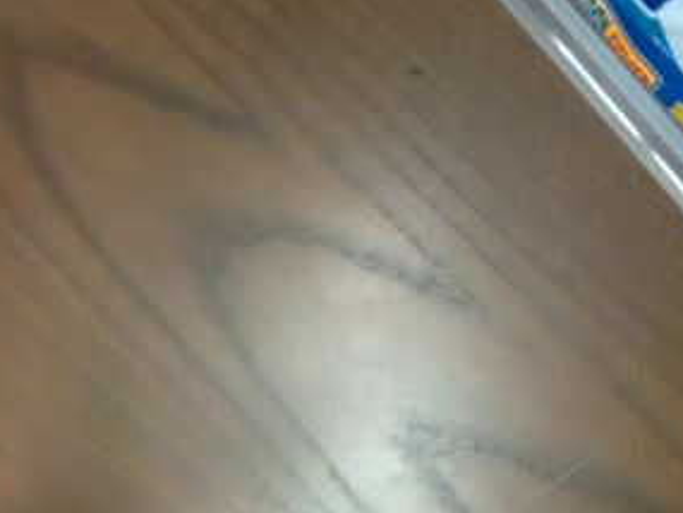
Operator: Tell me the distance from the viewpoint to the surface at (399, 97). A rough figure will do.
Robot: 23 cm.
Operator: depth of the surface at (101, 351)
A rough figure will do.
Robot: 29 cm.
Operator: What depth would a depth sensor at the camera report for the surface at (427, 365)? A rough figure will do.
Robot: 24 cm.
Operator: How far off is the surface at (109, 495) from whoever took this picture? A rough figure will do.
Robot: 30 cm.
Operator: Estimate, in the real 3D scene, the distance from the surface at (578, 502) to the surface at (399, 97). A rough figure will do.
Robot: 13 cm.
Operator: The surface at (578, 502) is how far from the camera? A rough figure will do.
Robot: 22 cm.
